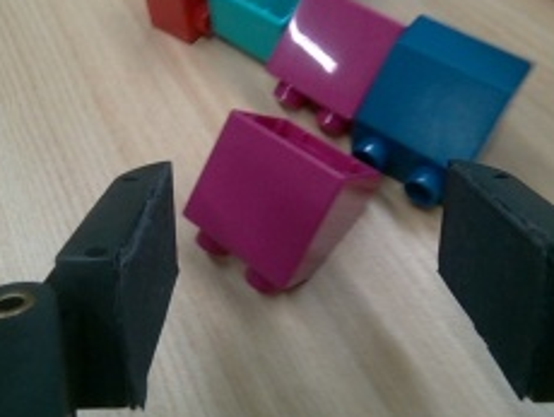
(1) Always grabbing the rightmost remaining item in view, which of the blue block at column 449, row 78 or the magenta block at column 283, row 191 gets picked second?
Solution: The magenta block
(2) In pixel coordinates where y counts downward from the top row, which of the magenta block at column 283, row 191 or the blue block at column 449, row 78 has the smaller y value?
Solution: The blue block
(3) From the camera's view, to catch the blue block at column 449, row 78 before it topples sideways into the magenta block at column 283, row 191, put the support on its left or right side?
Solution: Left
